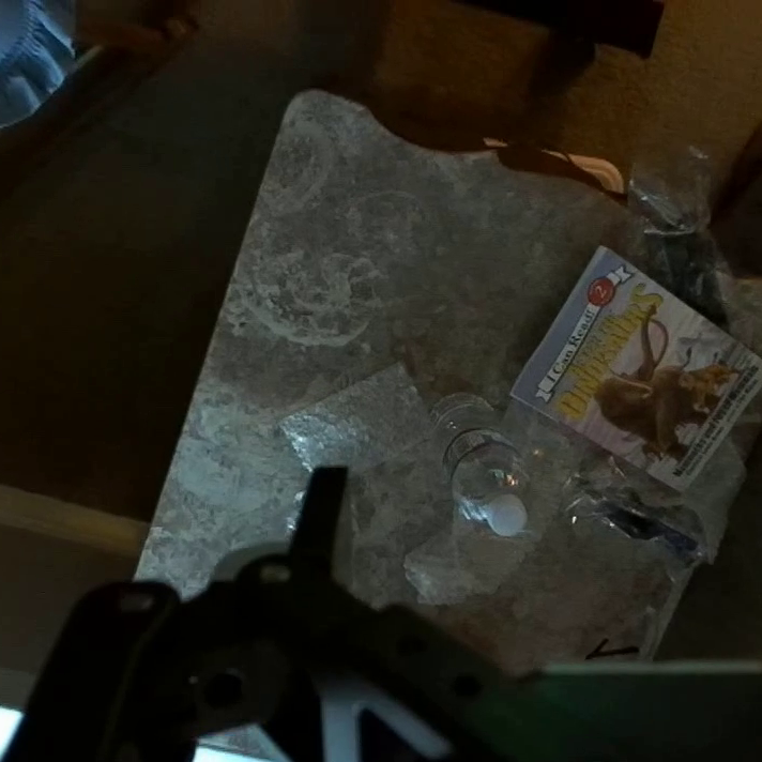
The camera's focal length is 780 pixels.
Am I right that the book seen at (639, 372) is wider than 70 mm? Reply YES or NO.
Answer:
YES
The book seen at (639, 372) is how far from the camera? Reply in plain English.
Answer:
The distance from the camera to the book seen at (639, 372) is 73.0 cm.
